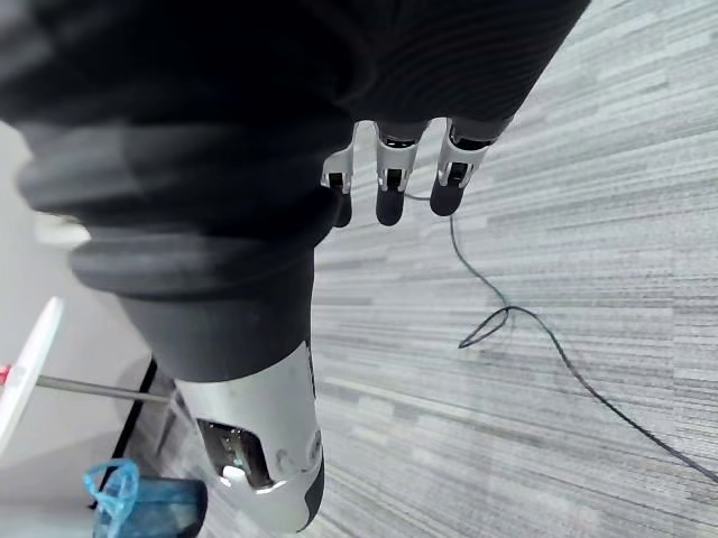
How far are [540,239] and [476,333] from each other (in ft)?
0.807

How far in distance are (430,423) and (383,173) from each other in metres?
0.718

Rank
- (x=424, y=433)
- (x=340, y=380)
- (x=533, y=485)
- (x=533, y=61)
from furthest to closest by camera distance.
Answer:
1. (x=340, y=380)
2. (x=424, y=433)
3. (x=533, y=485)
4. (x=533, y=61)

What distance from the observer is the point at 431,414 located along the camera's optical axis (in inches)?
29.53

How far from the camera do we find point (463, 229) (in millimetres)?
885

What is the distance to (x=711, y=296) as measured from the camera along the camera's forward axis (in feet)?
1.681

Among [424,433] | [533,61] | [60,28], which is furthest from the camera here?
[424,433]

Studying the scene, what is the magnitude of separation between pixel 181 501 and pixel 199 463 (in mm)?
244

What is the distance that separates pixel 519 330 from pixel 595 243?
0.219 metres

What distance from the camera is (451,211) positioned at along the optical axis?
183mm

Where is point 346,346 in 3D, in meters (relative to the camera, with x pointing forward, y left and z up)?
(1.015, 0.009, -0.197)

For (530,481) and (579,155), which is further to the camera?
(579,155)

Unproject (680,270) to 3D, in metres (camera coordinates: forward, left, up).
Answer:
(0.553, -0.551, 0.018)

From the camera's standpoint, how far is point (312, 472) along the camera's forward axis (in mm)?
79

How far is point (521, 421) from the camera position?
62.5cm

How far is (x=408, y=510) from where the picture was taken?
0.699m

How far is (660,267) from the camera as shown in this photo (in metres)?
0.572

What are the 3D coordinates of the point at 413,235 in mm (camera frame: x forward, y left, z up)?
(1007, -192, 136)

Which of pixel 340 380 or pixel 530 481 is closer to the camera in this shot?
pixel 530 481

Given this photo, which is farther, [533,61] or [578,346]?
[578,346]

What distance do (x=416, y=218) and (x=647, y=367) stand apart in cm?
65.4

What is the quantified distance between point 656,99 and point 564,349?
0.551 m

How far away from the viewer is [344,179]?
13.5 centimetres
